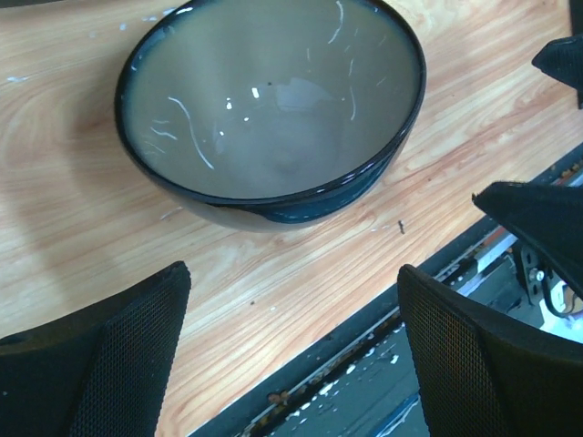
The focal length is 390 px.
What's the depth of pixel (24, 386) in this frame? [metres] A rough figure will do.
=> 0.06
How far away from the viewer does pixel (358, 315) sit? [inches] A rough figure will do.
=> 11
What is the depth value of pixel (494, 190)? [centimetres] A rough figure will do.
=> 13
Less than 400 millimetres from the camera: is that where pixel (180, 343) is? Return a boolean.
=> true
